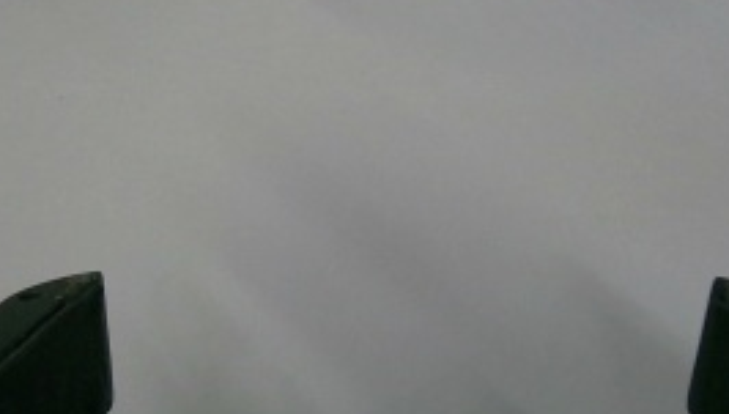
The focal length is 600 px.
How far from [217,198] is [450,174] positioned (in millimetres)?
62

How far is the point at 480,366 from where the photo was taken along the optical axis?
0.127 meters

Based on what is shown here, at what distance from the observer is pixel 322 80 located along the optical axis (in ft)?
0.599

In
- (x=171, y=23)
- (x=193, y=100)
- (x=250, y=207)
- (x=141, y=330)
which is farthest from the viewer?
(x=171, y=23)

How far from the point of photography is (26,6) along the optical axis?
20.9 cm

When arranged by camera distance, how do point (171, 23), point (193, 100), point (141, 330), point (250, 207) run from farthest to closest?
point (171, 23)
point (193, 100)
point (250, 207)
point (141, 330)

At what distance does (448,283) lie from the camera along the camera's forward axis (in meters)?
0.139

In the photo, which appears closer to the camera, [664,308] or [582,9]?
[664,308]

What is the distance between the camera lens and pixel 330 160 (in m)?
0.163

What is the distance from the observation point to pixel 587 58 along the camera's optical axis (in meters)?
0.187

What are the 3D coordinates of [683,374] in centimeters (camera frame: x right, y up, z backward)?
(6.7, -3.5, -12.5)

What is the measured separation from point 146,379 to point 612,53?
0.529ft

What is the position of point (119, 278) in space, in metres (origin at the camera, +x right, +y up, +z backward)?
(-0.060, -0.017, -0.141)

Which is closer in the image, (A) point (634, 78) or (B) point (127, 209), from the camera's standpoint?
(B) point (127, 209)

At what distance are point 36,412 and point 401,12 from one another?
0.553ft

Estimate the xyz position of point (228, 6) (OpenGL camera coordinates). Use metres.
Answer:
(-0.047, 0.068, -0.206)

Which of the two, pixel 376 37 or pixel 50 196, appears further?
pixel 376 37

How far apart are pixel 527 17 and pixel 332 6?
0.064 m

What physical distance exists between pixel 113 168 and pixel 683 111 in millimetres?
160

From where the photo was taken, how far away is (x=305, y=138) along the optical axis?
0.168 m

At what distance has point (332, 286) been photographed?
0.456 ft

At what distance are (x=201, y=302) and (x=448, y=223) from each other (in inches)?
2.47

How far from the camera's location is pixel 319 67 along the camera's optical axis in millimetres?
186
